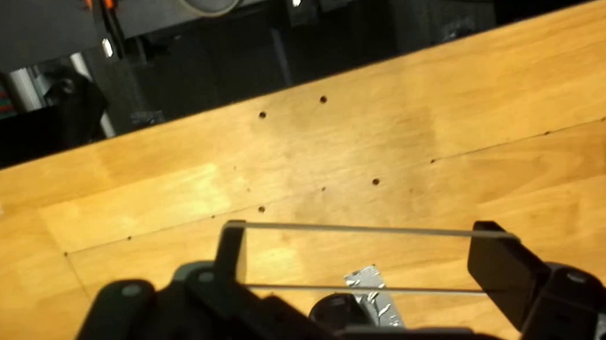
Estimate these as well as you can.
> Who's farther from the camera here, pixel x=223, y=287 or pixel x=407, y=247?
pixel x=407, y=247
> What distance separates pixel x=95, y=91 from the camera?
158.4 cm
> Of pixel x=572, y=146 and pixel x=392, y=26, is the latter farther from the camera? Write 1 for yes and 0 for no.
1
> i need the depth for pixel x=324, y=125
54.9 cm
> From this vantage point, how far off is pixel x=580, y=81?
53.3 cm
